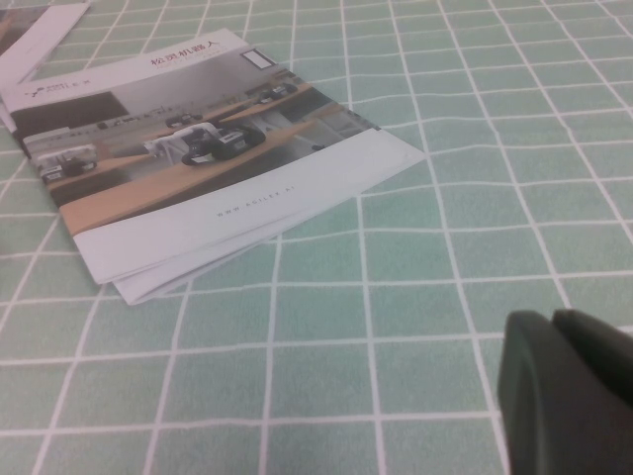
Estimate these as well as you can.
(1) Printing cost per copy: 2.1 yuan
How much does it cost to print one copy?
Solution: Printing one copy costs 2.1 yuan.
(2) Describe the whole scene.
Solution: A small stack of printed leaflets lies on a pale green surface with a white grid pattern. Another printed sheet is partly visible at the upper left. A dark, blurry shape that looks like part of the gripper is at the lower right.
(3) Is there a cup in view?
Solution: No, there isn't.
(4) What's the distance to the brochure seen at x=199, y=159 from the camera position? No need to be exact.
Solution: I'd say 411 millimeters.
(5) What's the z-distance of point x=558, y=460 from the camera? No need to be exact.
Solution: Maybe 61 millimeters.
(6) What's the camera's distance to point x=154, y=299? No need to be exact.
Solution: I'd say 319 millimeters.
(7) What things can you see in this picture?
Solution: Printed brochures, a checked cloth, dark gripper parts
